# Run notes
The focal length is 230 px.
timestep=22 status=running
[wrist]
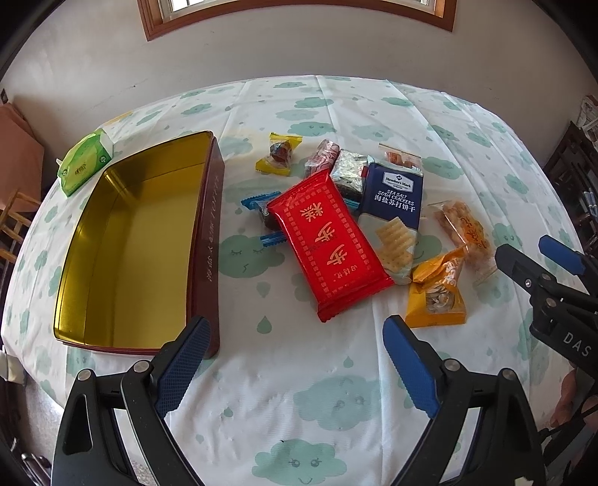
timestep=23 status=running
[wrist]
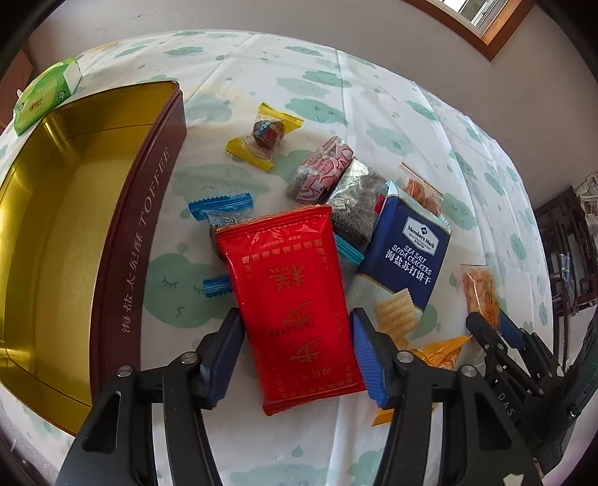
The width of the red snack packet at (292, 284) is 49 millimetres.
